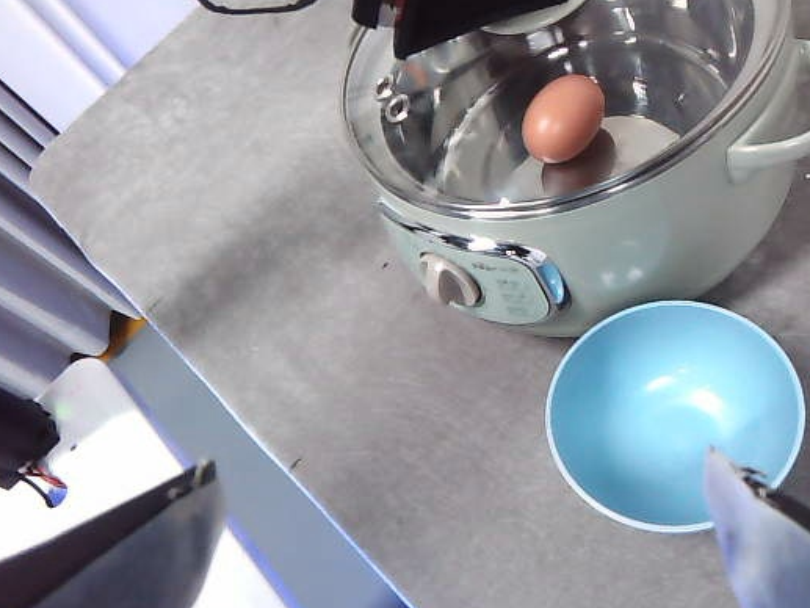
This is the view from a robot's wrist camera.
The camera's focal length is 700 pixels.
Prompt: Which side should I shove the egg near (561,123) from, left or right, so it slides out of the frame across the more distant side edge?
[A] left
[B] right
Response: B

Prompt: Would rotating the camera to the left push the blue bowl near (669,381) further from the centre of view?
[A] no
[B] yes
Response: B

